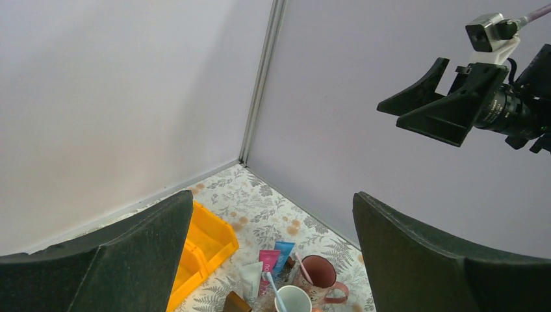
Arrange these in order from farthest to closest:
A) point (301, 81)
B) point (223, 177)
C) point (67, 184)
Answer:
point (223, 177)
point (301, 81)
point (67, 184)

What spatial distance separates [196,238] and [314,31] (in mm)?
714

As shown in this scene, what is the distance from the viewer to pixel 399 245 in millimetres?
91

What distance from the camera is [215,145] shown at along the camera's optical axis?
102.0 cm

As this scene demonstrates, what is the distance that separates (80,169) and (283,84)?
65.7 cm

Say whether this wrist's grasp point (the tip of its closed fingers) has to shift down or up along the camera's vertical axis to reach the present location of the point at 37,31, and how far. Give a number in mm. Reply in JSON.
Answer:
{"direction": "up", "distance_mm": 236}

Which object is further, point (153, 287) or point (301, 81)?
point (301, 81)

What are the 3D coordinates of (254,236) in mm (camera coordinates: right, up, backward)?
(-69, -235, -850)

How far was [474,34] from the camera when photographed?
373 mm

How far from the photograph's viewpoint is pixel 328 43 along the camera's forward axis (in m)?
0.849

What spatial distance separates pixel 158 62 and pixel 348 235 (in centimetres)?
78.8

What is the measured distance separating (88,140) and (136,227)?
0.666 meters

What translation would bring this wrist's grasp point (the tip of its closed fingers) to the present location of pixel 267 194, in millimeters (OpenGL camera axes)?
(-33, -110, -879)

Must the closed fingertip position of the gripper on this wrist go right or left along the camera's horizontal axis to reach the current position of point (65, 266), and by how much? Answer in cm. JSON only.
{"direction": "left", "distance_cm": 4.3}

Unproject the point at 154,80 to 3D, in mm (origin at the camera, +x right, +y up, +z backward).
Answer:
(-303, 195, -690)

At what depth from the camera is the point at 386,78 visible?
0.781 metres

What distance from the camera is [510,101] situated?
366 mm

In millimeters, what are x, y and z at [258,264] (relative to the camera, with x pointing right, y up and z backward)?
(-38, -213, -560)

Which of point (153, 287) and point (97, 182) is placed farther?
point (97, 182)

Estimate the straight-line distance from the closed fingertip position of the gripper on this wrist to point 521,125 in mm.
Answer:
410

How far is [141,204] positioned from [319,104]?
64.3 cm

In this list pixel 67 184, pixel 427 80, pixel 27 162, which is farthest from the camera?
pixel 67 184

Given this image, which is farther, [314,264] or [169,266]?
[314,264]

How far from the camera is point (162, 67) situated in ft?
2.263

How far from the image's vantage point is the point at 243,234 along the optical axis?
843mm

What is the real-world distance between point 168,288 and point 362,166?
2.779ft

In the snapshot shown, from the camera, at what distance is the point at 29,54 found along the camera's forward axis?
1.566 ft
